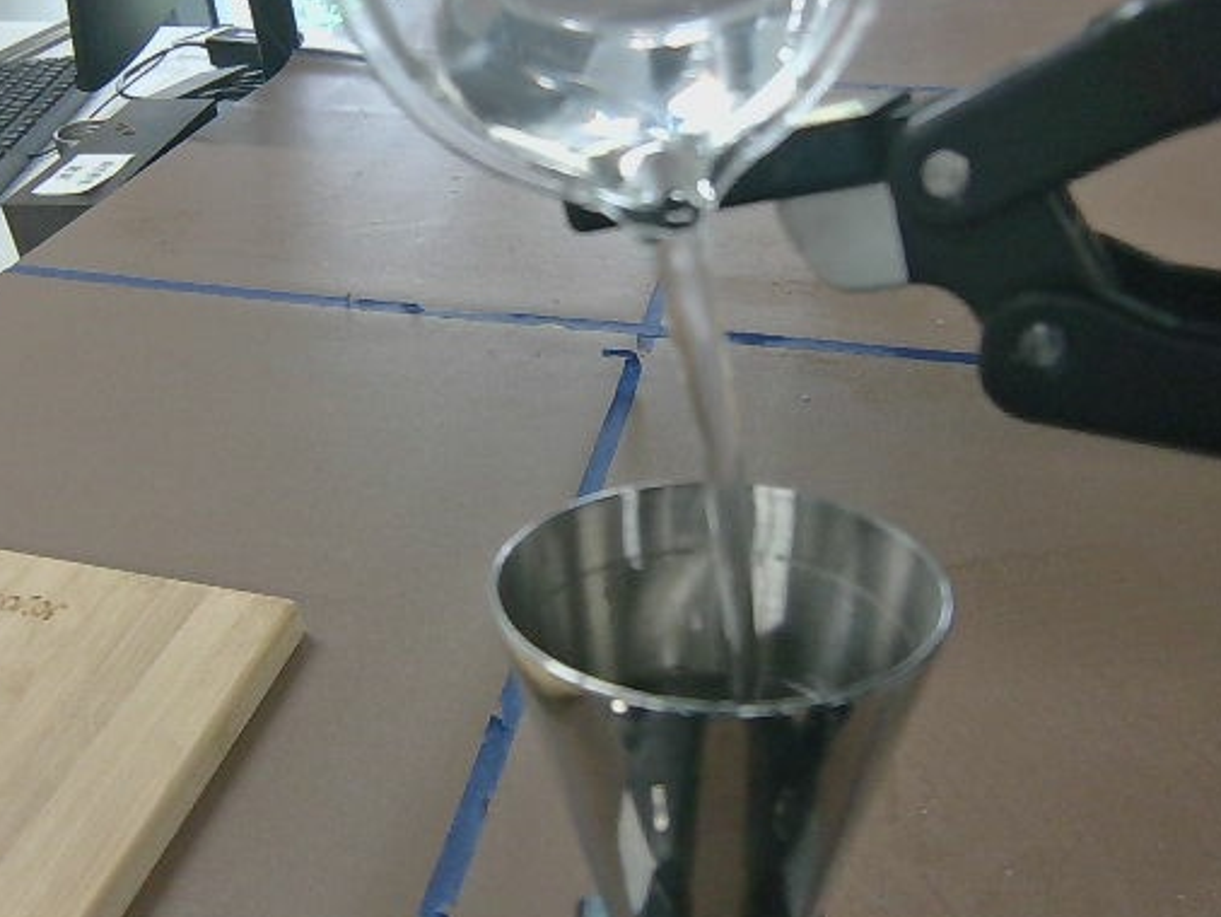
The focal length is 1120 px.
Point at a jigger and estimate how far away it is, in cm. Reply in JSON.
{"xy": [710, 802], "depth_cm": 14.9}
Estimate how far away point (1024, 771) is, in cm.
36.8
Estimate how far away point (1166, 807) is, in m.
0.355
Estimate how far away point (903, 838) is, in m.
0.349
